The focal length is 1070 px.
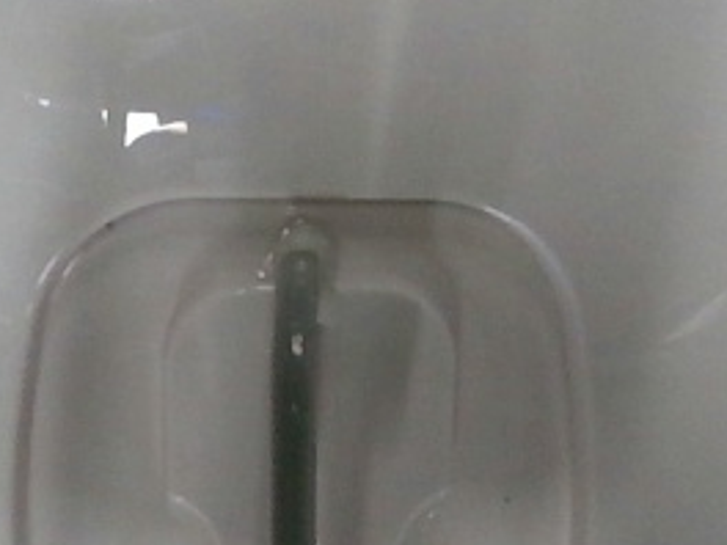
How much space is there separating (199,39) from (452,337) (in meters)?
0.07

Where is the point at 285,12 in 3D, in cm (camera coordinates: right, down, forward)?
(-1.4, -4.5, 18.5)

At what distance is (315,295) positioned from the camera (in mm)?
181

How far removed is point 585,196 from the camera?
197 millimetres

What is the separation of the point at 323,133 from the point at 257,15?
2.4cm

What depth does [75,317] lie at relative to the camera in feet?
0.62

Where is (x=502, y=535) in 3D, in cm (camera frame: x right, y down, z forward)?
(2.6, 4.9, 20.2)

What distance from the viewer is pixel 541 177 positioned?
0.644ft

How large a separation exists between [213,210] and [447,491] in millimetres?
67

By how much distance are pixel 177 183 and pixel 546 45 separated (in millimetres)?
70

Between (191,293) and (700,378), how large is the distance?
97 millimetres

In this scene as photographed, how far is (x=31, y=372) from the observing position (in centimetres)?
18.8

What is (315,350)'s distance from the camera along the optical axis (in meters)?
0.18

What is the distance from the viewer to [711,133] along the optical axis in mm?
195

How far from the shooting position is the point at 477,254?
19.7cm

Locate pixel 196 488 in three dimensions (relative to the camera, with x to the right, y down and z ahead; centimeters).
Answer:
(-2.9, 3.8, 19.0)

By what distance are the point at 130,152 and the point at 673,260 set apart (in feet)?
0.33

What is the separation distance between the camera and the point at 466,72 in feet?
0.62
